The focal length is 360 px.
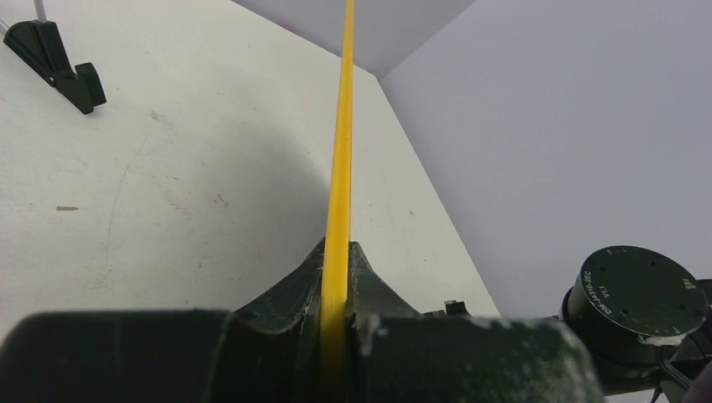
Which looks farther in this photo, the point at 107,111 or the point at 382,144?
the point at 382,144

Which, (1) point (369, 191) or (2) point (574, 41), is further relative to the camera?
(2) point (574, 41)

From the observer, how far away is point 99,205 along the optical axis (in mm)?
263

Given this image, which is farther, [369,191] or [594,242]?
[594,242]

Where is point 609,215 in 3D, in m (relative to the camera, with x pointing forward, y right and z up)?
(0.678, 0.481, -0.017)

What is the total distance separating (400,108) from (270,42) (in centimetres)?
42.5

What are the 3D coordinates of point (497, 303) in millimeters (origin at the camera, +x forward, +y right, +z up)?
(804, 319, -216)

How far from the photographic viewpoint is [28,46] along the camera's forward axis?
0.266 m

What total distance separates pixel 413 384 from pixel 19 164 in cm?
31.1

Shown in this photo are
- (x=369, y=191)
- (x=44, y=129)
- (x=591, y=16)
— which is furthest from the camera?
(x=591, y=16)

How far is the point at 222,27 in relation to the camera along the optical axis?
50.1 centimetres

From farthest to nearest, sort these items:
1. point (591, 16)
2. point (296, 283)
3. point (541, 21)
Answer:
point (541, 21), point (591, 16), point (296, 283)

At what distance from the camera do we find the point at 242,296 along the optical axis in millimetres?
318

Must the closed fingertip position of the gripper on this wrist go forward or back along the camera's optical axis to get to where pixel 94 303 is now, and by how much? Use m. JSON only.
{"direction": "forward", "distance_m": 0.082}

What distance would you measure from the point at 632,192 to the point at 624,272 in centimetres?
58.4

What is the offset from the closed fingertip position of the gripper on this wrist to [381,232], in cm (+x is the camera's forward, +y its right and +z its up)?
(40.8, 4.7, -2.3)

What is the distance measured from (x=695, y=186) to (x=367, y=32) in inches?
26.33

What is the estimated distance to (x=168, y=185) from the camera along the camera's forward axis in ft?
1.033

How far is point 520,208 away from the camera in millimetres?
769

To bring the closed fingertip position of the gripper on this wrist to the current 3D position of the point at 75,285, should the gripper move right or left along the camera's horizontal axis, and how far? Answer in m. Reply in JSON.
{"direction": "left", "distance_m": 0.172}

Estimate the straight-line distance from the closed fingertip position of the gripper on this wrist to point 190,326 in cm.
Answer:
11.7

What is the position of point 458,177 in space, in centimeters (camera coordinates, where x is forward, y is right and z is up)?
(84.4, 24.4, 6.6)

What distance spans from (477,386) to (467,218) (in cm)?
84.5

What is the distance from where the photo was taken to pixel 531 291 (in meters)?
0.763

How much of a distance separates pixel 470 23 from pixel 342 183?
0.853 meters

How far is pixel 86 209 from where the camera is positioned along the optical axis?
255mm

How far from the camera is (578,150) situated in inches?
27.69
